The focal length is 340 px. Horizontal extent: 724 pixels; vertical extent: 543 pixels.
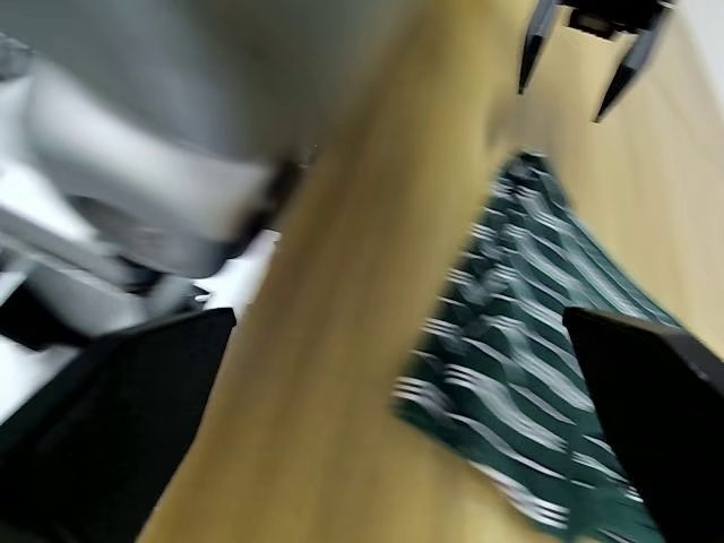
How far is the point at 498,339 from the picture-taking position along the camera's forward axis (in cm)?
21.1

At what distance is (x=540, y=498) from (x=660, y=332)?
16.9 centimetres

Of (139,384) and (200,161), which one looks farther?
(200,161)

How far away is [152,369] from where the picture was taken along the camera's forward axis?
0.07 meters

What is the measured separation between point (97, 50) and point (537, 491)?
0.856 ft

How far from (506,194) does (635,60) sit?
11.1 cm

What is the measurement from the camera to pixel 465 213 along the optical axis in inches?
9.99

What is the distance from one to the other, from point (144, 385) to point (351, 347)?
0.12 m

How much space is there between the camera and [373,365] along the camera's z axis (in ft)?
0.60

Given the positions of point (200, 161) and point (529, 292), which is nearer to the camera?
point (200, 161)

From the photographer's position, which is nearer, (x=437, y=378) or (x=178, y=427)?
(x=178, y=427)

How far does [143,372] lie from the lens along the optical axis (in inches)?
2.49

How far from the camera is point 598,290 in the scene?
0.29 metres

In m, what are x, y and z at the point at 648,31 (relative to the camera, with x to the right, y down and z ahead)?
(0.186, -0.169, 0.219)

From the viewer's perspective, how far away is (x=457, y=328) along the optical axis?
209mm

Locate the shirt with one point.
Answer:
[543,385]

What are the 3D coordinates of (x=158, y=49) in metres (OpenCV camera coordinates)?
(-0.053, -0.063, 0.089)

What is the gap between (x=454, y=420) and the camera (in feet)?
0.60
